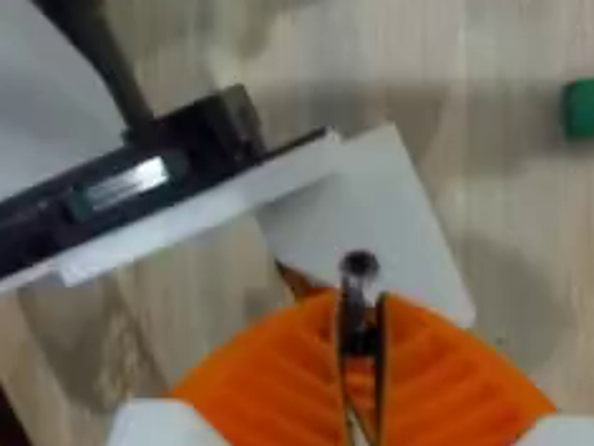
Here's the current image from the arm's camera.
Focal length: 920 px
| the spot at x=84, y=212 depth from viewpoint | 8.5 inches |
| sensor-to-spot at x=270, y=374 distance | 7.0 inches |
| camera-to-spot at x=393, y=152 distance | 8.8 inches |
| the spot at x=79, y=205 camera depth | 8.5 inches |
